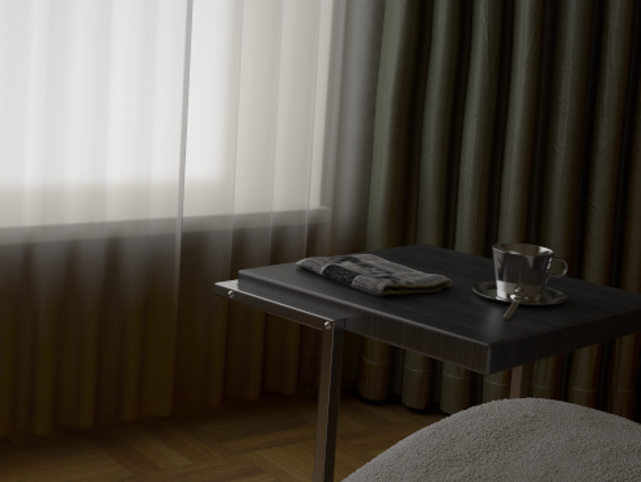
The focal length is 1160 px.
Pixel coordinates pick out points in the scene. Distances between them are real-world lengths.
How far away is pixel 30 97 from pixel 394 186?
36.5 inches

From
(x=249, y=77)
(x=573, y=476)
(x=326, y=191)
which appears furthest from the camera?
(x=326, y=191)

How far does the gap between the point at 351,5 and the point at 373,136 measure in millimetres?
339

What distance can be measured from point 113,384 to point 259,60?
80cm

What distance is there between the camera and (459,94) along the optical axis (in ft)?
9.18

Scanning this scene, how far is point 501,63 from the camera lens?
275cm

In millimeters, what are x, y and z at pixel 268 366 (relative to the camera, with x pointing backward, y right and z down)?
(-2842, -127, 303)

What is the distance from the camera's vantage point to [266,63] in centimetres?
263

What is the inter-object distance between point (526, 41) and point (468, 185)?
0.36 m

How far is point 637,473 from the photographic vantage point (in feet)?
3.98

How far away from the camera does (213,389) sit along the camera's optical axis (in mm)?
2701

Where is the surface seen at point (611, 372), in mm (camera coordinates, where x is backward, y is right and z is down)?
(-2832, 691, 310)

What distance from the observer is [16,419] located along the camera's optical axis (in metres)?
2.45

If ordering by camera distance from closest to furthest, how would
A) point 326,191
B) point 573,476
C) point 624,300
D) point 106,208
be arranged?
point 573,476 → point 624,300 → point 106,208 → point 326,191

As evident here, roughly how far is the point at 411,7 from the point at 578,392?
0.99 m

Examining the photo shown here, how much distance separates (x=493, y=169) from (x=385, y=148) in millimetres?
264

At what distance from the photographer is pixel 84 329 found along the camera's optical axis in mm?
2472

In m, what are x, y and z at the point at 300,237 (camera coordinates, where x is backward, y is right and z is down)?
(-2.77, -0.05, -0.01)

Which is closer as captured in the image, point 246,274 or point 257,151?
point 246,274

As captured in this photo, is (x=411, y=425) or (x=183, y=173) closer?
(x=183, y=173)

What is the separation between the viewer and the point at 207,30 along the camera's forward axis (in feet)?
8.37

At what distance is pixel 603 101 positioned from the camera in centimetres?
270
